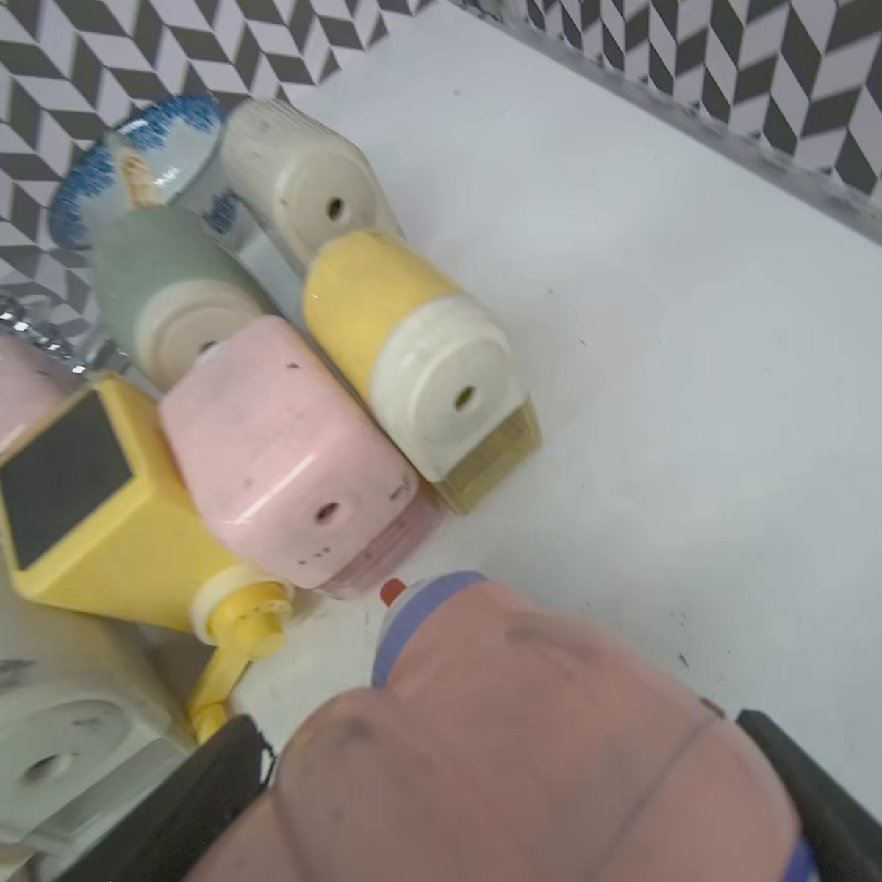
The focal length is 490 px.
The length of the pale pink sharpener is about 10 centimetres.
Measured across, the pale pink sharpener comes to 5 centimetres.
